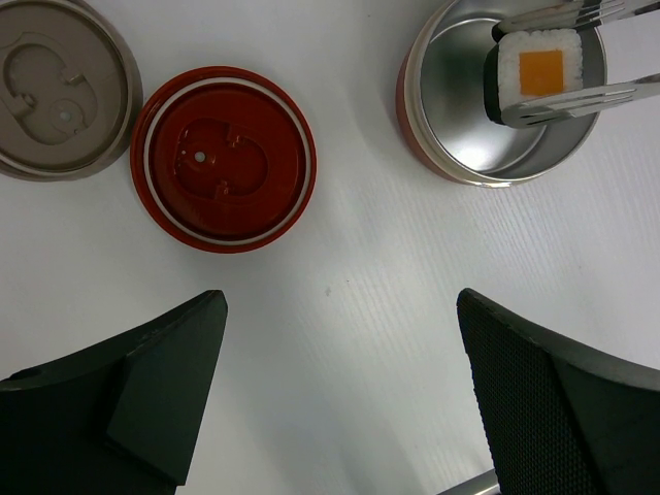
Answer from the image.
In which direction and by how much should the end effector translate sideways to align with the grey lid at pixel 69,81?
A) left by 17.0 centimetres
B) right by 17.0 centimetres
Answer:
A
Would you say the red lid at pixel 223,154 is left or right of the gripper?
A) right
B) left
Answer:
B
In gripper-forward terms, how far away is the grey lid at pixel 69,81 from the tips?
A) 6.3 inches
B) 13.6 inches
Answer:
A
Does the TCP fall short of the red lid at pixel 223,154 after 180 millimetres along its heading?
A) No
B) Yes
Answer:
A
